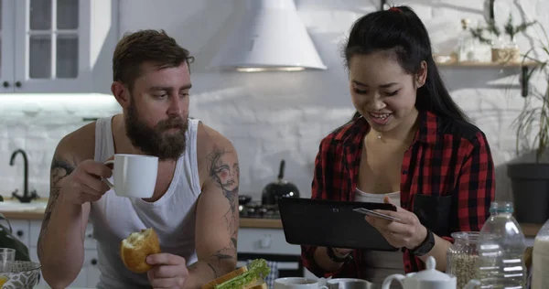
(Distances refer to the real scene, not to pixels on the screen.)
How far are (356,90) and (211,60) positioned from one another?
2.13 m

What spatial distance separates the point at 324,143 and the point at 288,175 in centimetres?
194

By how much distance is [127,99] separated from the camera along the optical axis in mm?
2152

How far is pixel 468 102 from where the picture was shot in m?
4.09

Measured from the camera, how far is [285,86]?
14.1 ft

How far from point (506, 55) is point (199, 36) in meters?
1.74

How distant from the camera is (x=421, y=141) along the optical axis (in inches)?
85.7

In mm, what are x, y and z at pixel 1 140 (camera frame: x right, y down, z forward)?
(-1686, -25, 4590)

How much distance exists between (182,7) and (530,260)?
3026 mm

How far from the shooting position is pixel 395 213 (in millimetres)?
1744

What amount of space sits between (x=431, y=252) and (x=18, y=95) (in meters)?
3.36

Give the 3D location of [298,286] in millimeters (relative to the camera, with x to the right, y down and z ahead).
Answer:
(51, 302, 1578)

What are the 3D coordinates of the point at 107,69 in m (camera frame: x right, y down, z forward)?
(-0.94, -0.43, 4.19)

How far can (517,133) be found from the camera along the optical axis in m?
4.05

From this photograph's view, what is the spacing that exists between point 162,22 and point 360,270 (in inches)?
106

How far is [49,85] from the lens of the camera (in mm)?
4230

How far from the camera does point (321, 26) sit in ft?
14.0

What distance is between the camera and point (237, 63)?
391 cm

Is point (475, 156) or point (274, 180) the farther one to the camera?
point (274, 180)

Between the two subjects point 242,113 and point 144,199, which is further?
point 242,113
